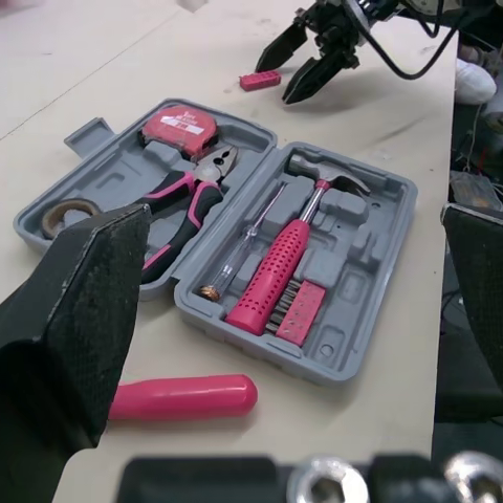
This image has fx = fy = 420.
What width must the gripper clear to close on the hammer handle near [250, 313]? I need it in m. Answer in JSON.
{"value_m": 0.020}
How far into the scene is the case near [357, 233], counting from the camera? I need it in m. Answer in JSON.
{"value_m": 0.309}
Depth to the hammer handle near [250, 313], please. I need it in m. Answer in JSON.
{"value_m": 0.246}
